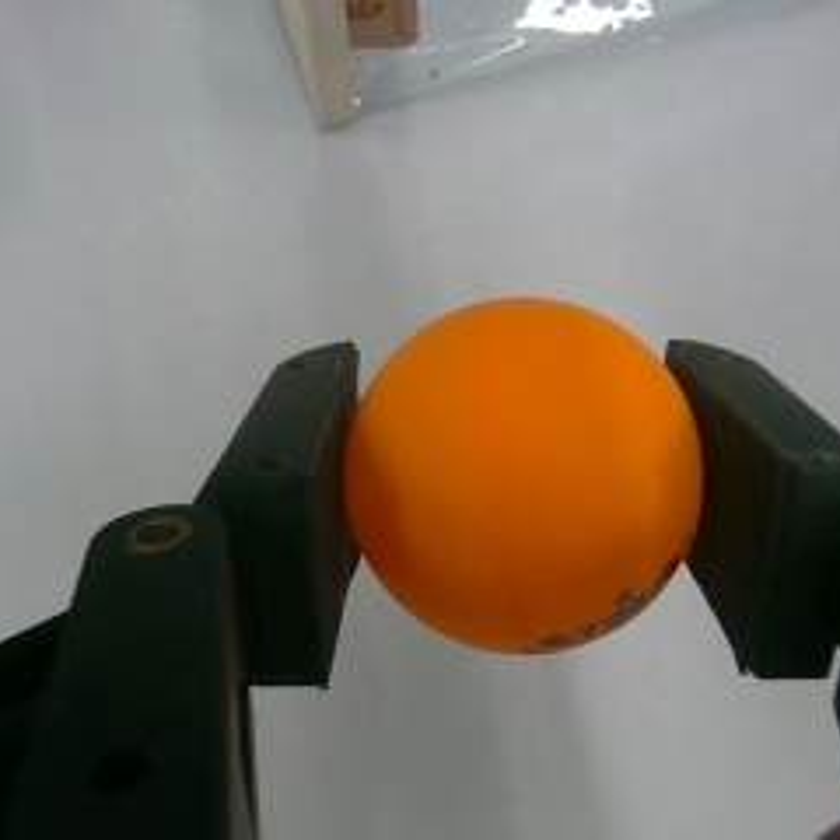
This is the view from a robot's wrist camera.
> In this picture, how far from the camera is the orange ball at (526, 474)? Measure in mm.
Depth: 81mm.
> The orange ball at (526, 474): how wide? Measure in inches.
Approximately 1.6in.
